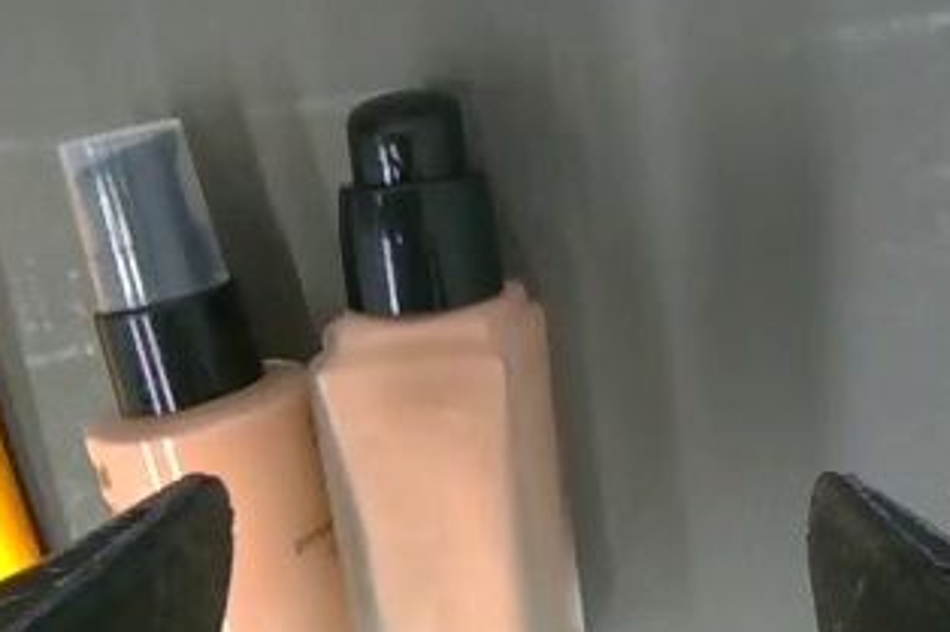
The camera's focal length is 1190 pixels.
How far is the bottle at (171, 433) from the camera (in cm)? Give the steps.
Real span: about 3.4 cm
Endpoints: (89, 449), (310, 409)
Span in the image = sqrt((310 - 89)^2 + (449 - 409)^2) = 225 px
Depth = focal length * real span / span in the image = 1190 * 3.4 / 225 = 18.0 cm
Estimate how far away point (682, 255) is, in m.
0.191
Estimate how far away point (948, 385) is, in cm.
19.0
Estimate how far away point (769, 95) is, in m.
0.182
